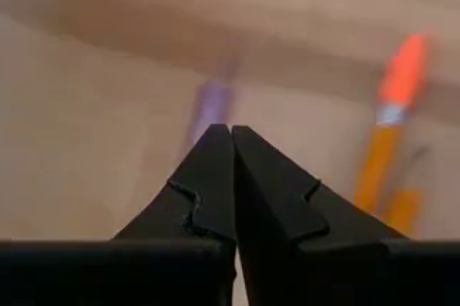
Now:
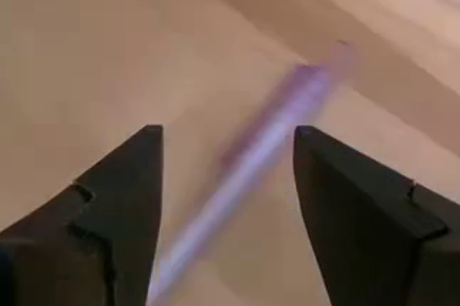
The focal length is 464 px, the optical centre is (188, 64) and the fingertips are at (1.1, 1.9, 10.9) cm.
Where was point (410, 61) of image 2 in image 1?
[280, 39]
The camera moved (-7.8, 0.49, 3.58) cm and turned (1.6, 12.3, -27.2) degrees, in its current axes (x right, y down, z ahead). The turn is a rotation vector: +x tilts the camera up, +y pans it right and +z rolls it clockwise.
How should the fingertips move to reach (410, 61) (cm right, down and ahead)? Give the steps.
In image 1: (280, 39)
Lens distortion: small
With the camera's turn undone = (280, 39) rotated by (-1.6, -12.3, 27.2) degrees = (181, 73)
Parallax in x = 181 − 410 = -229 px
Pixels from centre = 181 − 188 = -7 px
Depth = (focal length × move right − pixels from centre × move ahead) ÷ parallax = (464 × (-7.8) − (-7) × 3.58) ÷ (-229) = (-3619.2 − (-25.06)) ÷ (-229) = -3594.14 ÷ (-229) = 15.7 cm
Right of the camera = (x − centre x) × depth ÷ focal length = (410 − 188) × 15.7 ÷ 464 = 7.5 cm
Down from the camera = (y − centre y) × depth ÷ focal length = (61 − 64) × 15.7 ÷ 464 = -0.1 cm
Offset = (right, down, depth) − fingertips = (7.5, -0.1, 15.7) − (1.1, 1.9, 10.9) = (6.4, -2.0, 4.8) cm
Is that point where the fingertips would close? no
